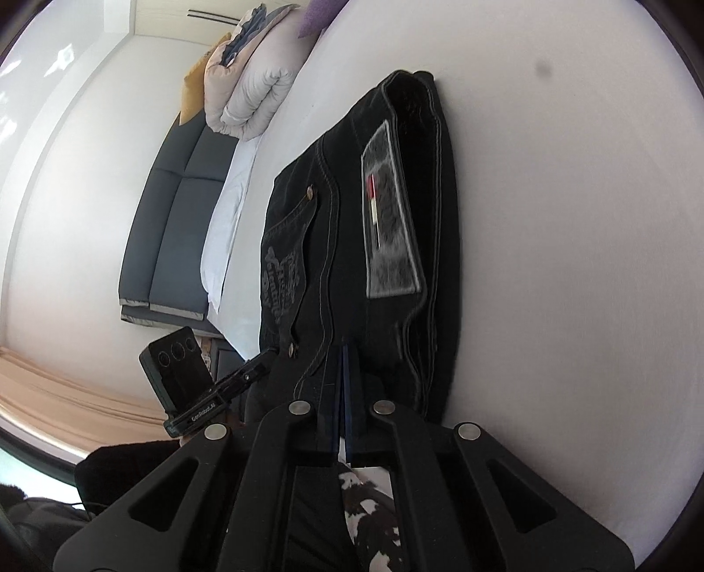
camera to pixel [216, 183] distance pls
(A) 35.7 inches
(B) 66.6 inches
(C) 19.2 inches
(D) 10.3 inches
(B)
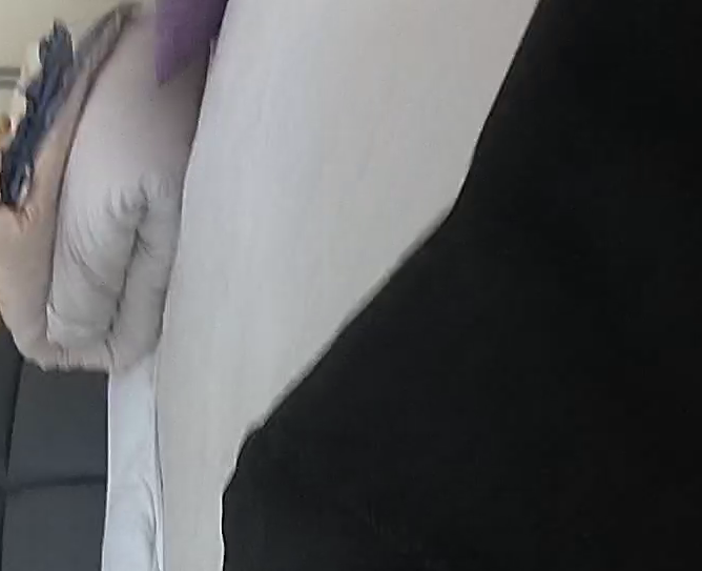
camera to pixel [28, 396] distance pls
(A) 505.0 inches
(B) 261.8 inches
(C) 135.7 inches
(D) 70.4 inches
(D)
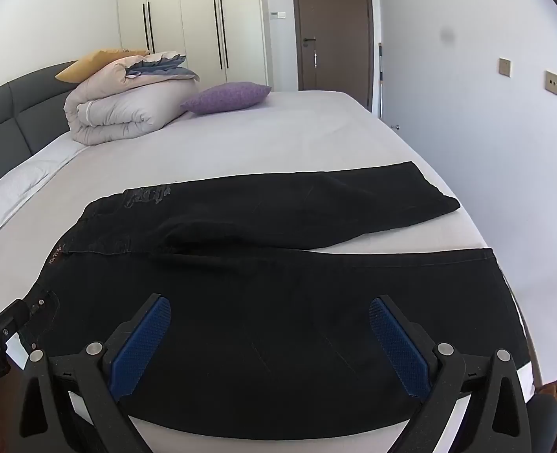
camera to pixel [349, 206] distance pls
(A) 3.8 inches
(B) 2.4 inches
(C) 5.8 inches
(C)
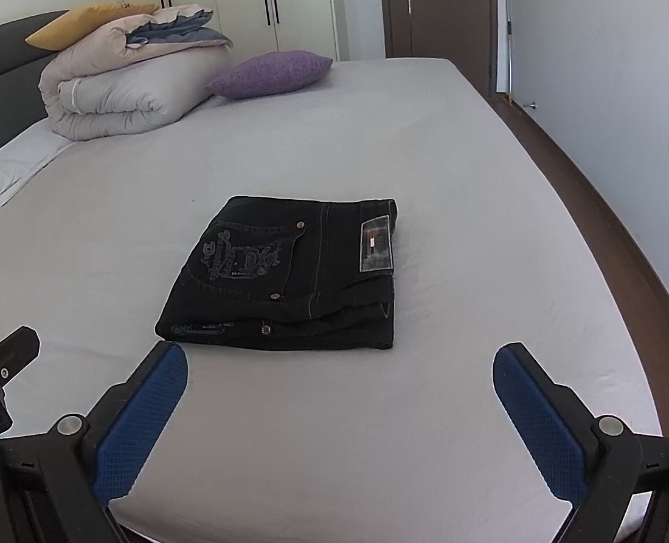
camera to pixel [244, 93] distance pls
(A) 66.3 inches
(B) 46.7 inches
(B)
